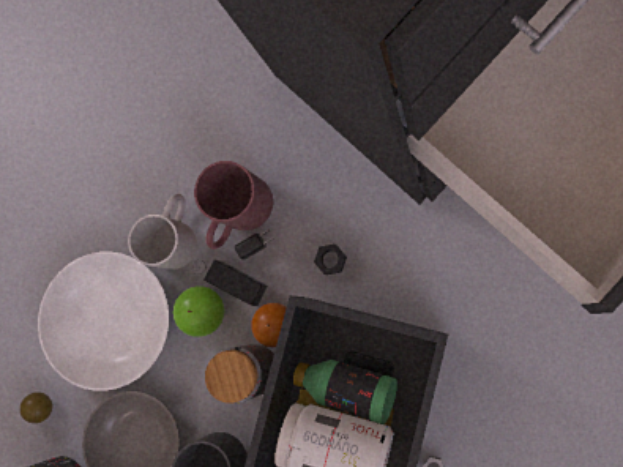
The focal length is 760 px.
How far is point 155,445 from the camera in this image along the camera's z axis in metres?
1.083

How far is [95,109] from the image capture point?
116.0 cm

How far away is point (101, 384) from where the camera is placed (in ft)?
3.528

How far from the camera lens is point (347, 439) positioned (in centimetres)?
89.4

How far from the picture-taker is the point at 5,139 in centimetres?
118.2

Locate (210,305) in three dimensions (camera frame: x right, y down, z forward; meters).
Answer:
(-0.134, 0.096, 1.037)

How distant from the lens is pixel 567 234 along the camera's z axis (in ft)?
2.495

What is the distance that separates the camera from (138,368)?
1077 mm

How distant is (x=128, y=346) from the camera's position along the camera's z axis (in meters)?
1.106

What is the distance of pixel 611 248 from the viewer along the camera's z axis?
75.1 centimetres
